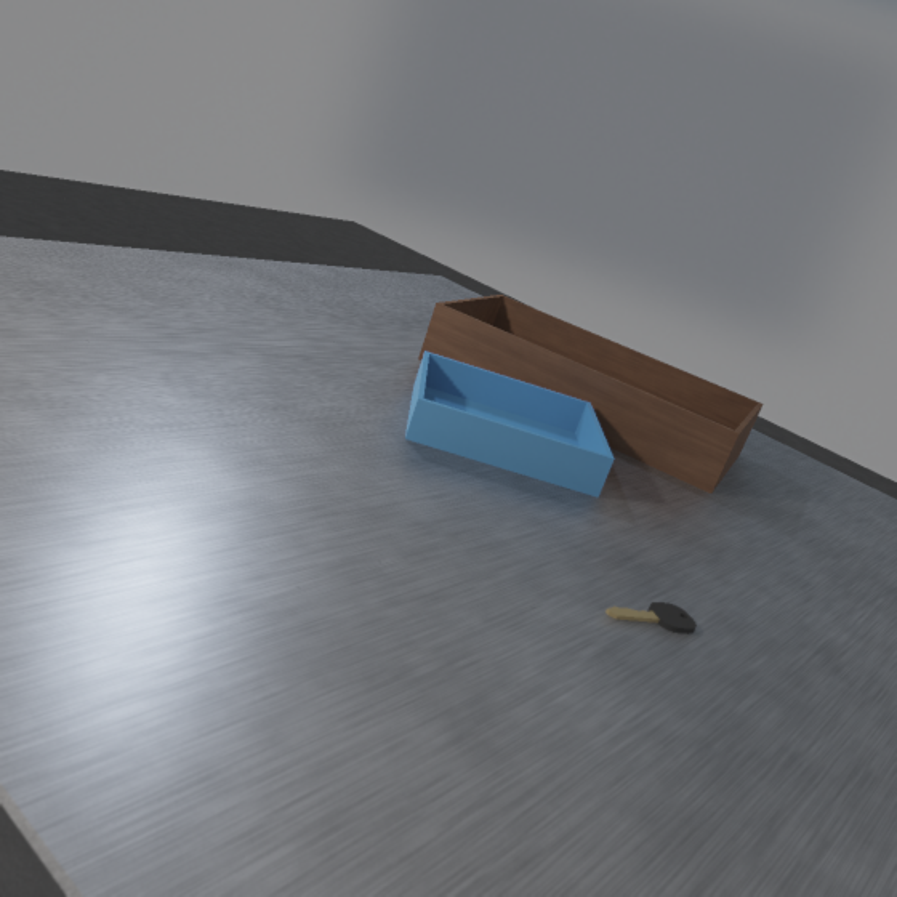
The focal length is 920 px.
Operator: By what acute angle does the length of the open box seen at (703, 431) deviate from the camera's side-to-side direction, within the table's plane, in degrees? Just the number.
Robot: 27
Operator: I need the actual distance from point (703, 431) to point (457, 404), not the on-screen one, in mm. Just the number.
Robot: 176
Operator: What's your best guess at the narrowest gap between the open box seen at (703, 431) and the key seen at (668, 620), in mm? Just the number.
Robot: 212
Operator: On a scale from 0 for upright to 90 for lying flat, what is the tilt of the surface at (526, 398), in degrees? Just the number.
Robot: 0
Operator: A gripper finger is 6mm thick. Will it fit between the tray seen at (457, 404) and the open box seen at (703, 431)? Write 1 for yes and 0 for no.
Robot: 1
